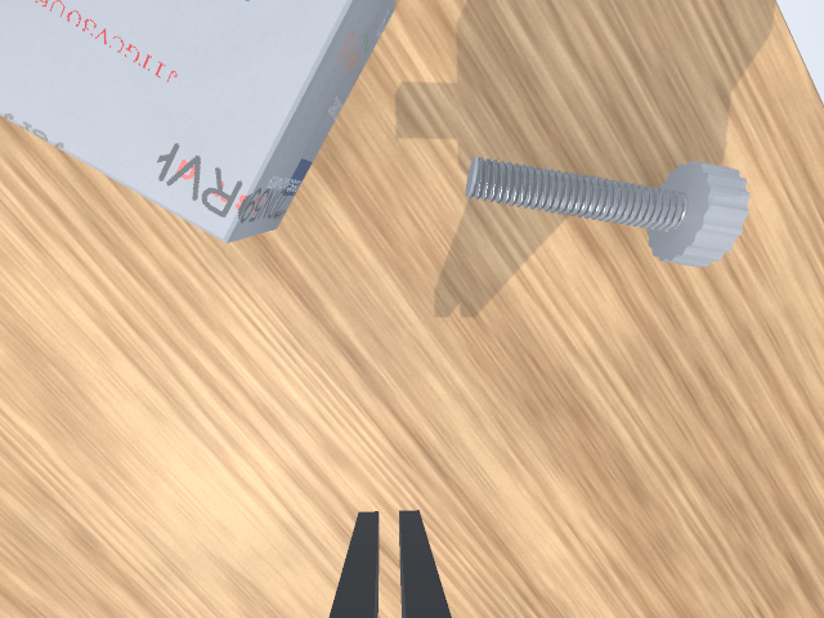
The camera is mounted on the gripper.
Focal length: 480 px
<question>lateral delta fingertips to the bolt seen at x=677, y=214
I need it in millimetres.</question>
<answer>right: 81</answer>
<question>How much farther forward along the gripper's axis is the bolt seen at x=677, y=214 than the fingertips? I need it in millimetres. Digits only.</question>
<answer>36</answer>
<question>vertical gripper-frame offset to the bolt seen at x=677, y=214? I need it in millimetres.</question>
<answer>up: 69</answer>
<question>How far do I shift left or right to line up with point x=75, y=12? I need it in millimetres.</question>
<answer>left: 60</answer>
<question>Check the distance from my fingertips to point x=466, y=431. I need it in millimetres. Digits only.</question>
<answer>68</answer>
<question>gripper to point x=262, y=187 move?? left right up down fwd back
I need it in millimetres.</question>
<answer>left: 28 / up: 74 / forward: 15</answer>
